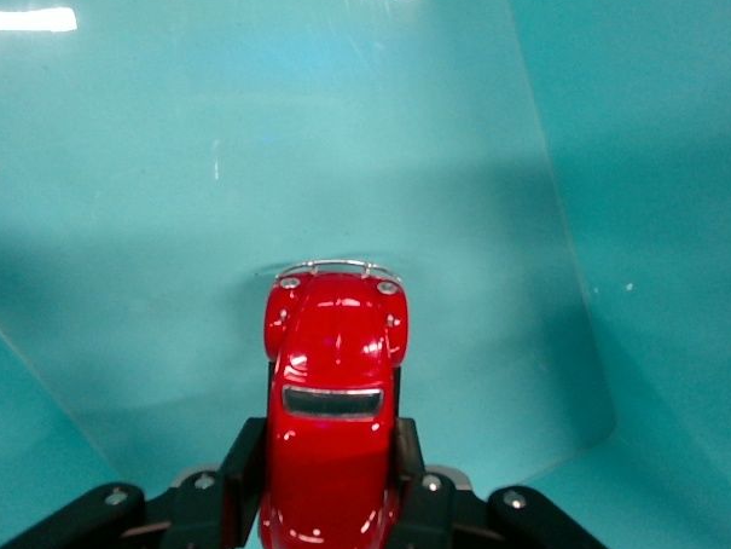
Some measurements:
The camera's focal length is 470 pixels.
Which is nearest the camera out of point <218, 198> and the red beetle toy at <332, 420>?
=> The red beetle toy at <332, 420>.
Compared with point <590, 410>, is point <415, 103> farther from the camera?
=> No.
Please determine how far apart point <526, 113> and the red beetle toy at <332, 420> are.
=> Around 13.7 cm.
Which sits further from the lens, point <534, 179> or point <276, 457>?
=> Point <534, 179>.
